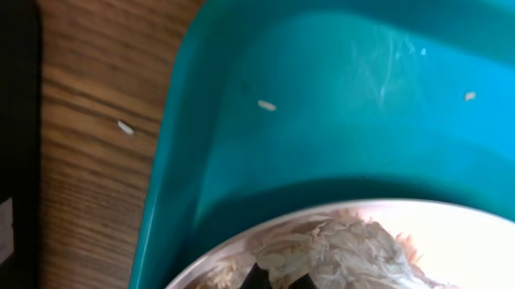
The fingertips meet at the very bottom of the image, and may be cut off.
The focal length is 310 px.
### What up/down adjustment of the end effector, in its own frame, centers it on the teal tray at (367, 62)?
5.8 cm up.

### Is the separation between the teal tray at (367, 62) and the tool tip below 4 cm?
No.

